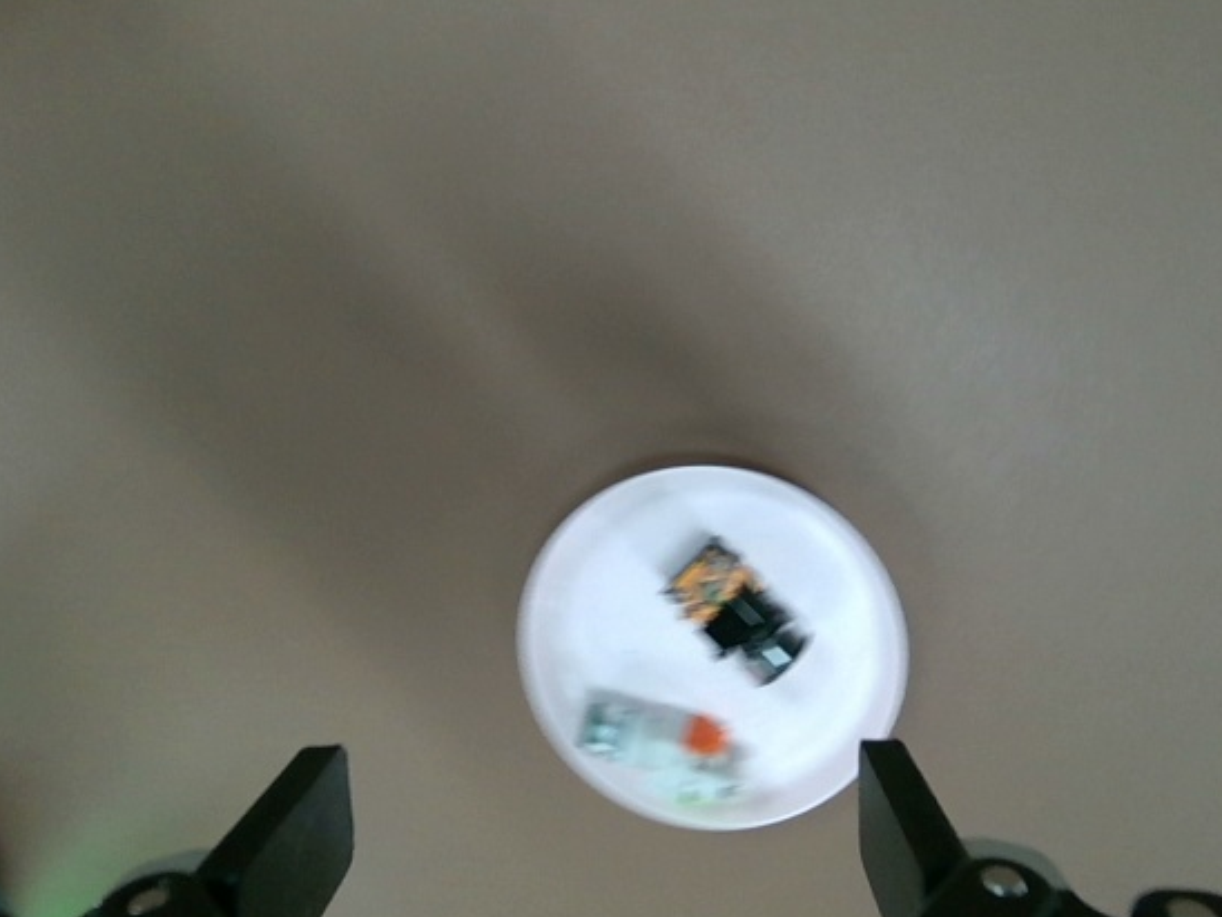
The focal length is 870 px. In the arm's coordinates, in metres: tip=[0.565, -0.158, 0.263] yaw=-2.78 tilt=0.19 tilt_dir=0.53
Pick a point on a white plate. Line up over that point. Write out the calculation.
White plate: at (598, 628)
Going straight down, the gripper lands at: (733, 488)
Gap right in the picture ≈ -0.069 m
Gap up in the picture ≈ -0.074 m
Picture right, in the arm's axes = (cos(yaw), sin(yaw)) = (cos(-2.78), sin(-2.78)) = (-0.935, -0.354)
Picture up, in the arm's axes = (-sin(yaw), cos(yaw)) = (0.354, -0.935)
Move = gap right * picture right + gap up * picture up = -0.069 * (-0.935, -0.354) + (-0.074) * (0.354, -0.935) = (0.038, 0.094) m
Goal = tip + move = (0.565, -0.158) + (0.038, 0.094) = (0.603, -0.064) m
Distance to move = sqrt(0.038^2 + 0.094^2) = 0.101 m
Already lined up (within 0.02 m)? 0.101 >= 0.02, so no
